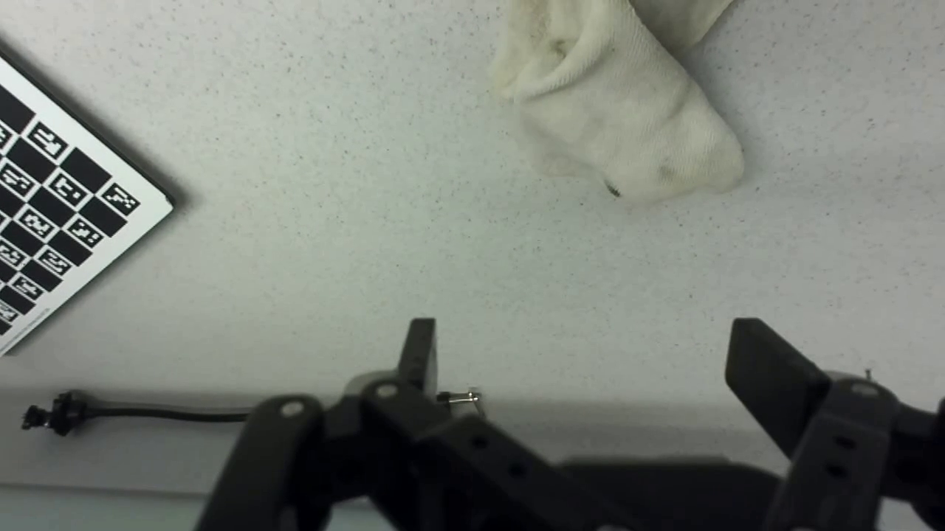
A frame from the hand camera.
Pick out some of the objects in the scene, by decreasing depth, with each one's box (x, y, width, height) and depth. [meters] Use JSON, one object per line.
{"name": "checkered calibration board", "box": [0, 58, 173, 297], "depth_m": 0.448}
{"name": "white cloth", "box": [492, 0, 251, 203], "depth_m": 0.345}

